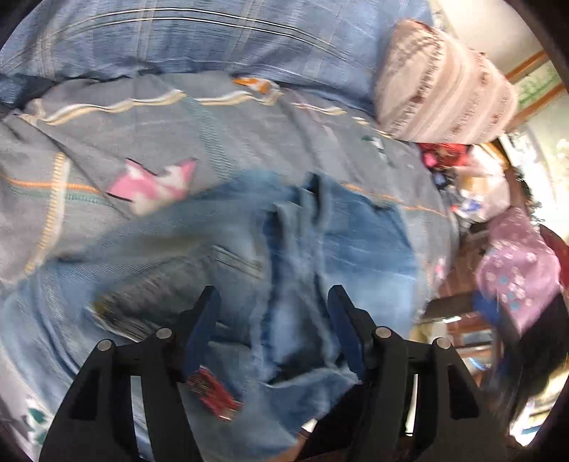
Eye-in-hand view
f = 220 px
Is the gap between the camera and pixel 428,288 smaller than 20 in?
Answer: yep
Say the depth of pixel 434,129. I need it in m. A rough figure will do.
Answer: 0.42 m
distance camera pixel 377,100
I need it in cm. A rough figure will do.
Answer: 41 cm
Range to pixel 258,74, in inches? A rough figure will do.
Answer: 13 in
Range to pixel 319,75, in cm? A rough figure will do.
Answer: 36 cm
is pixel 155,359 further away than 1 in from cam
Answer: yep
